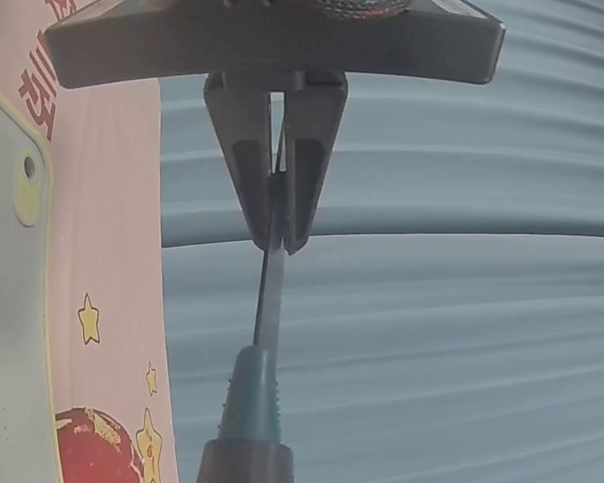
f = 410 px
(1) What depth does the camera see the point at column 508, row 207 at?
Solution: About 1.190 m.
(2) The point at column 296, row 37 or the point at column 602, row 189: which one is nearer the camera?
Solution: The point at column 296, row 37, by the look of it.
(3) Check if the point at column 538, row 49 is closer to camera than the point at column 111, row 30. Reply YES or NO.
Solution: NO
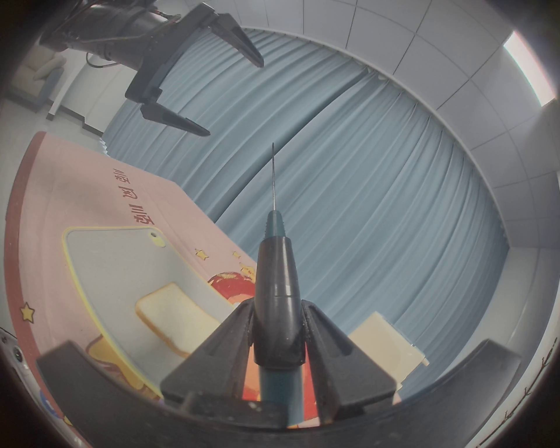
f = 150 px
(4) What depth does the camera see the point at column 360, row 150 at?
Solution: About 1.038 m.
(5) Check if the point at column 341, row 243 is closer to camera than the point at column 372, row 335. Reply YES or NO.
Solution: NO
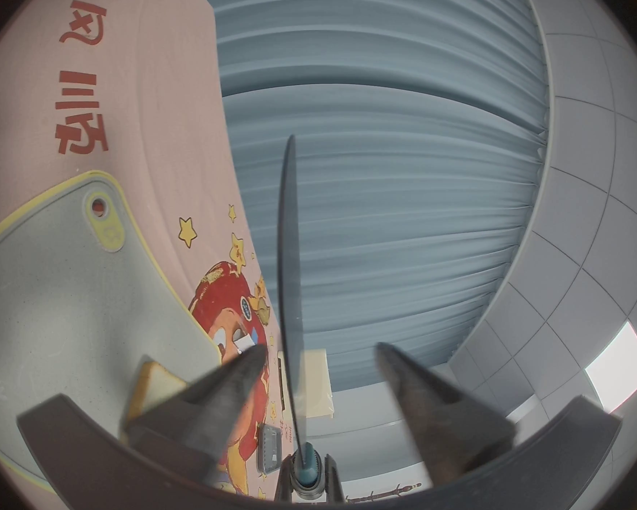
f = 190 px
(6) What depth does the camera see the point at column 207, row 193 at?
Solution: About 0.252 m.
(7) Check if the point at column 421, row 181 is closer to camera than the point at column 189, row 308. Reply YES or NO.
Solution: NO
